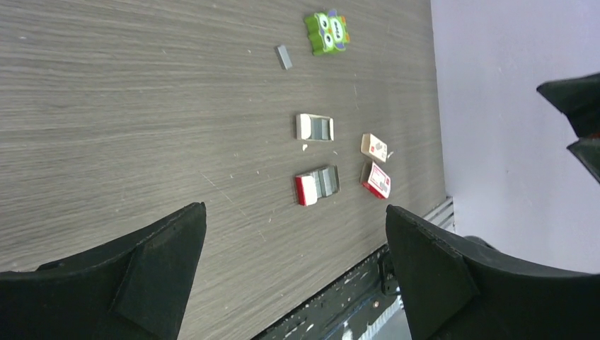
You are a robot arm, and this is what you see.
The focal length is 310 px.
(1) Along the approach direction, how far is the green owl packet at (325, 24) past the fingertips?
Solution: 0.322 metres more.
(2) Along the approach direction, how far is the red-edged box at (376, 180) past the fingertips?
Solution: 0.221 metres more.
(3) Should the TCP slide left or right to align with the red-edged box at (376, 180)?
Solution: For the red-edged box at (376, 180), it's right.
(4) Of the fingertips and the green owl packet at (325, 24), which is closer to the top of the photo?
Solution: The green owl packet at (325, 24) is closer to the top edge than the fingertips.
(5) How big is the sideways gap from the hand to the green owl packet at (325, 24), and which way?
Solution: 0.037 metres to the right, more or less.
